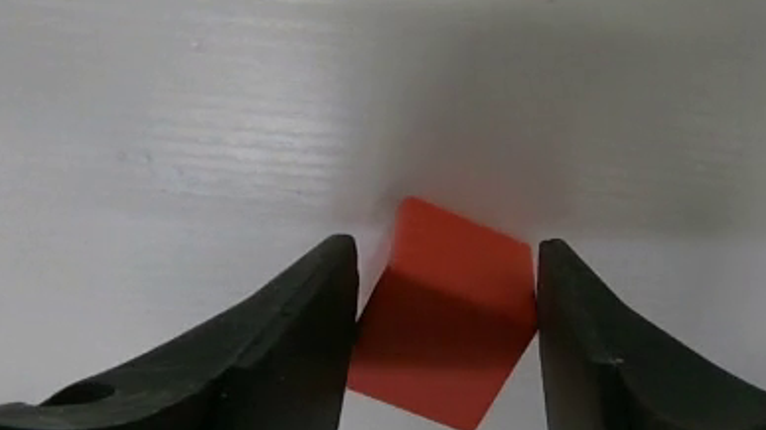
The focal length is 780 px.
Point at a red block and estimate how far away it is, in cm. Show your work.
Position in the image: (451, 310)
Edge pixels: (414, 411), (483, 226)
Apparent size = √((483 - 414)² + (411 - 226)²) = 197 px
True size ≈ 3.9 cm
Distance = focal length · true size / apparent size = 780 · 3.9 / 197 = 15.4 cm
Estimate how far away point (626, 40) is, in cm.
14.9
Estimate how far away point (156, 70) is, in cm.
15.3
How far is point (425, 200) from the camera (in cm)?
16.3
